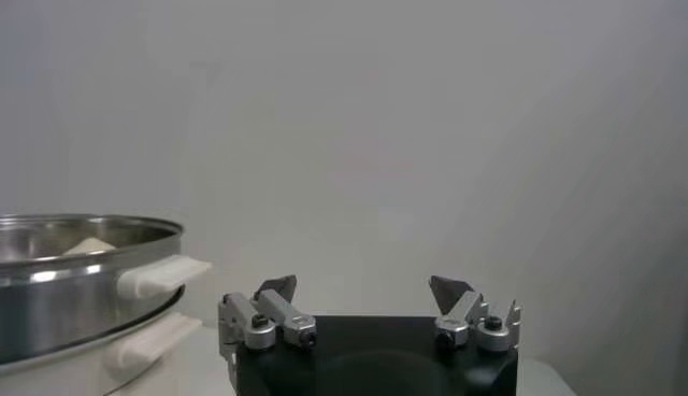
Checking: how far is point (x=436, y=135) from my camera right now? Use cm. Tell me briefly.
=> Depth: 57.9 cm.
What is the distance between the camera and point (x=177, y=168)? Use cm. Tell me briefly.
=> Looks like 65.3 cm.
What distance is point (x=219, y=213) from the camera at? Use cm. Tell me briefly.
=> Roughly 64.7 cm.
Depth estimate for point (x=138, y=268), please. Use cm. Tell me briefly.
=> Roughly 31.5 cm.
